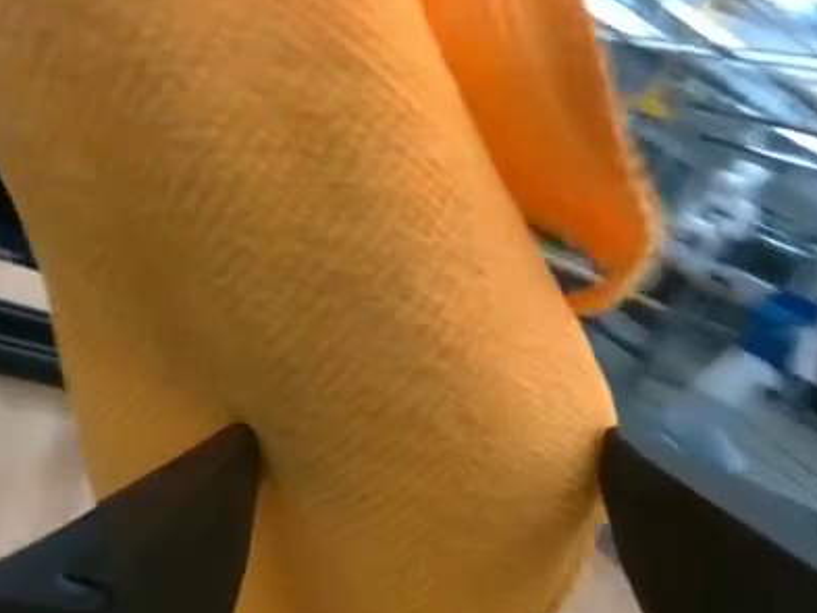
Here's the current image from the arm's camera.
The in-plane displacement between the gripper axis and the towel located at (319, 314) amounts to 0.7 in left and 1.0 in up.
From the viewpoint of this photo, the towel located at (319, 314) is 3.6 in away.
